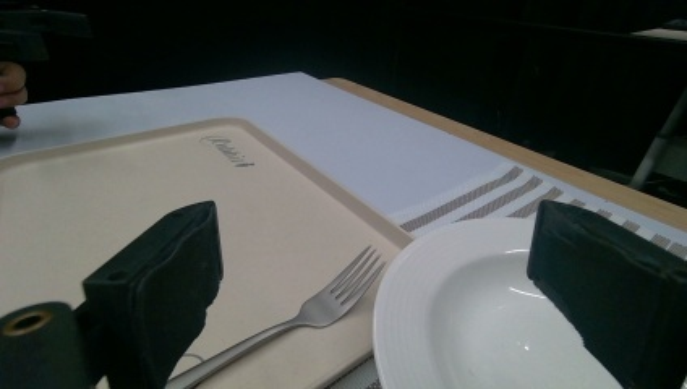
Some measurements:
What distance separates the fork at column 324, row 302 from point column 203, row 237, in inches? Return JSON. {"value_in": 6.3}
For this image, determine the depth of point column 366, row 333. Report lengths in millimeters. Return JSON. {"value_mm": 207}
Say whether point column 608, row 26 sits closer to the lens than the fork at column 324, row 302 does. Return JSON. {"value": false}
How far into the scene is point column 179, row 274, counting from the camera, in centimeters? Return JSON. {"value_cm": 6.9}
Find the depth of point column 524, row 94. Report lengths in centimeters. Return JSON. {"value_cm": 164.7}
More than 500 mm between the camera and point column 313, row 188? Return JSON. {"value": false}
